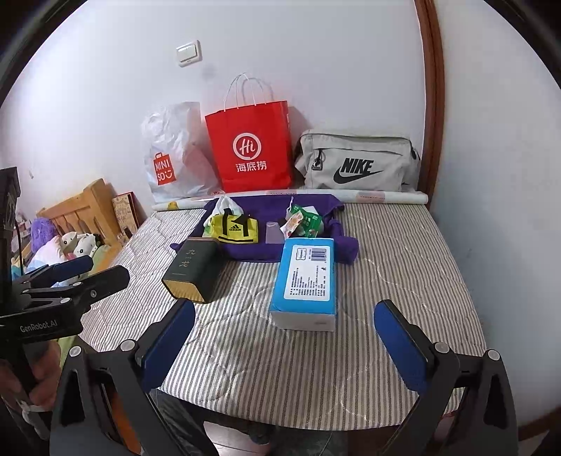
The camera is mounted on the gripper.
> Nearer to camera: the surface at (419, 180), or the surface at (303, 215)?
Comparing the surface at (419, 180) and the surface at (303, 215), the smaller distance from the camera belongs to the surface at (303, 215).
> Which is closer to the camera if you compare the surface at (243, 250) and the surface at (168, 148)?
Between the surface at (243, 250) and the surface at (168, 148), the lens is nearest to the surface at (243, 250).
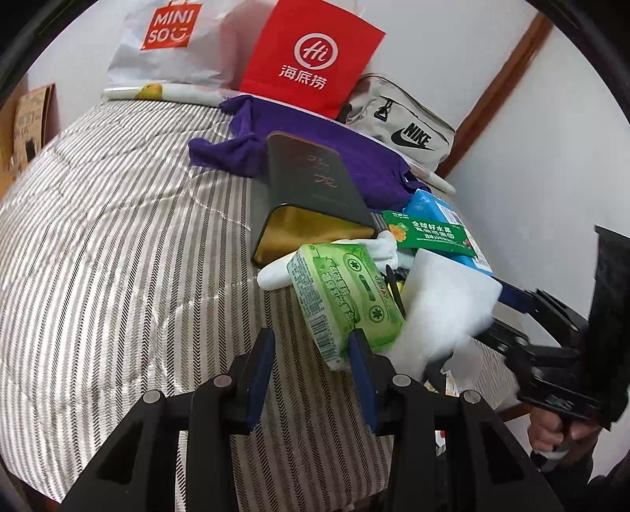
> Nearer to camera: the surface at (218, 456), or the surface at (368, 219)?
Comparing the surface at (218, 456) and the surface at (368, 219), the smaller distance from the camera belongs to the surface at (218, 456).
> Which is closer to the camera if you compare the surface at (301, 68) and the surface at (306, 246)?
Between the surface at (301, 68) and the surface at (306, 246), the lens is nearest to the surface at (306, 246).
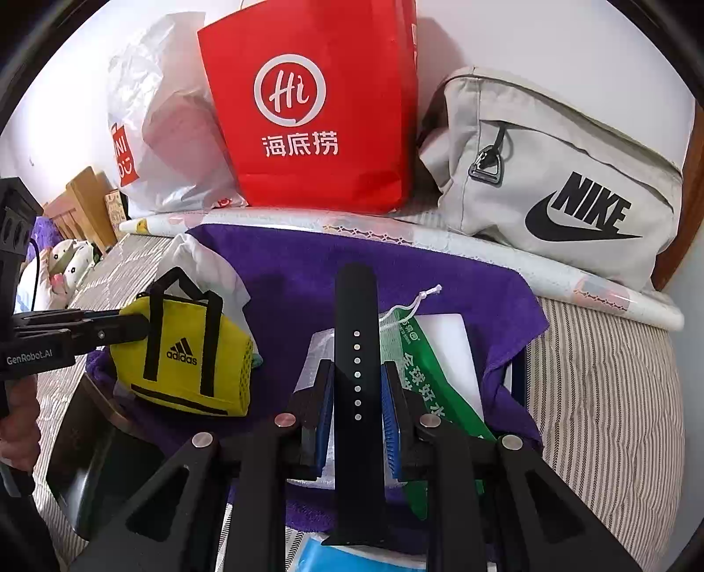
> Nearer to camera: the surface at (144, 314), or the surface at (412, 103)?
Comparing the surface at (144, 314) and the surface at (412, 103), the smaller distance from the camera belongs to the surface at (144, 314).
> Which is closer to the camera if you compare the surface at (317, 136) and the surface at (226, 431)?
Between the surface at (317, 136) and the surface at (226, 431), the lens is nearest to the surface at (226, 431).
